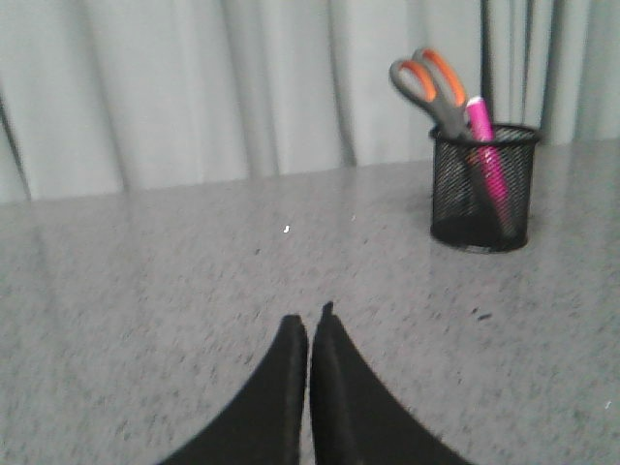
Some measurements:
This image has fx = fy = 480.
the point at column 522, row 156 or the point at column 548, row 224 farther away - The point at column 548, row 224
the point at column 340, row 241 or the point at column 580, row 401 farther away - The point at column 340, row 241
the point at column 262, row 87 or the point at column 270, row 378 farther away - The point at column 262, row 87
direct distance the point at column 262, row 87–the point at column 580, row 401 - 0.488 m
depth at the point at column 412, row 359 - 0.267 m
